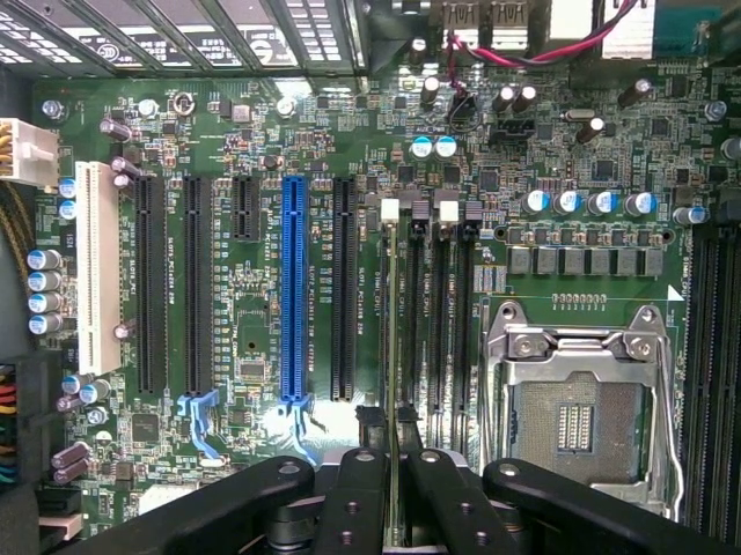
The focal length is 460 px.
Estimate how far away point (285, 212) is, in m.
0.18
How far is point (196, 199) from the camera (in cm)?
19.0
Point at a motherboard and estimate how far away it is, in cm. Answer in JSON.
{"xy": [292, 254], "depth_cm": 18.5}
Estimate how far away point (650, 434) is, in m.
0.18
